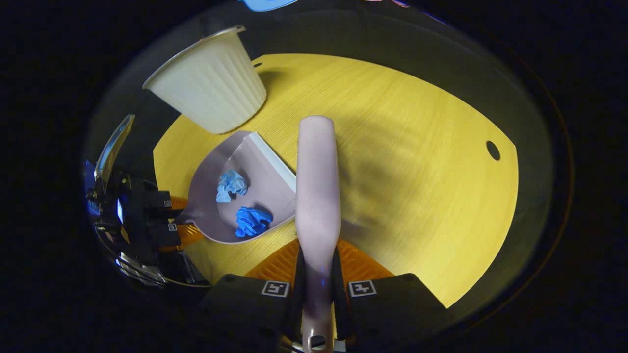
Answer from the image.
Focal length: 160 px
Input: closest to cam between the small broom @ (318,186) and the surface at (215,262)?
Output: The small broom @ (318,186) is closer.
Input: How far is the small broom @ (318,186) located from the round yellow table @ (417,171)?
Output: About 17.5 centimetres apart.
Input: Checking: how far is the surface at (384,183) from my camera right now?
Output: Roughly 20.6 centimetres.
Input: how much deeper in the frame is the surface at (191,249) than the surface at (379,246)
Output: It's 4.7 centimetres deeper.
